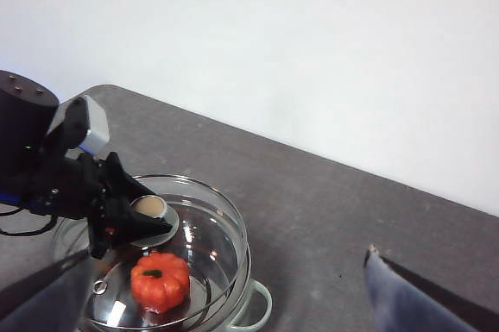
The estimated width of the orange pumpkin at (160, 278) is 7.5 cm.
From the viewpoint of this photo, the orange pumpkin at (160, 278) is 50.3 cm away.
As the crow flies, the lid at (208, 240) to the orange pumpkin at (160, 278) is 10.0 cm.
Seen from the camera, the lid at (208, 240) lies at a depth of 57.3 cm.
